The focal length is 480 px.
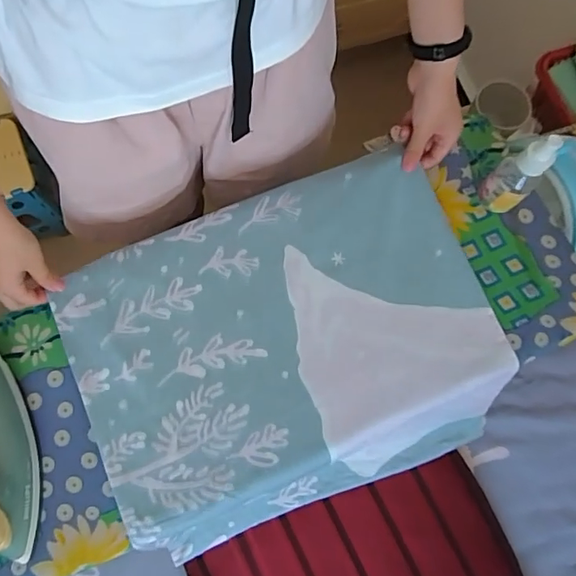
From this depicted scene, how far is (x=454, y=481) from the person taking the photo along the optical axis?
0.673 metres

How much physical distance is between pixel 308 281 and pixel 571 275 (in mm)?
306

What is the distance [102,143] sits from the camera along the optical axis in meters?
0.501

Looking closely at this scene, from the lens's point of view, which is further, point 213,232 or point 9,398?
point 213,232

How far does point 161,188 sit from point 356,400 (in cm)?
34.2

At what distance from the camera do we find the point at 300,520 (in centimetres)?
65.7

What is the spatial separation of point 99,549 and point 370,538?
36.0 centimetres

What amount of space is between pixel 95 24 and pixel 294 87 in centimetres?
22.0

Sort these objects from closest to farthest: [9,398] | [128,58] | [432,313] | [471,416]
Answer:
1. [128,58]
2. [9,398]
3. [432,313]
4. [471,416]

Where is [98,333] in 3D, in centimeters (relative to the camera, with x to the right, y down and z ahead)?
(-21.6, 5.2, 52.8)

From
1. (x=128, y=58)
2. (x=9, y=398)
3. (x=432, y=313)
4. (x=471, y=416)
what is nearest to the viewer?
(x=128, y=58)

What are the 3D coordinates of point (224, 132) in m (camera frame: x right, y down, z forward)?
(-0.073, -0.175, 0.548)

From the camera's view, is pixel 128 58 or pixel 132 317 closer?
pixel 128 58

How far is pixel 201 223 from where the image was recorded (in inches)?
23.05

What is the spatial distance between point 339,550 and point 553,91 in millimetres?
799

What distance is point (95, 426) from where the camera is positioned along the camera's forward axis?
0.502 metres

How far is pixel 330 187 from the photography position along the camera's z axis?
597 millimetres

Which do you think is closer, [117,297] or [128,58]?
[128,58]

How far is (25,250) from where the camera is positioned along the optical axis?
1.554ft

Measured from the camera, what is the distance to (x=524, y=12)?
0.888 metres

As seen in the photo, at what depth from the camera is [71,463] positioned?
1.633 feet

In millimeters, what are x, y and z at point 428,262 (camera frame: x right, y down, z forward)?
(162, -28, 579)

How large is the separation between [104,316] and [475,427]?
1.666 ft
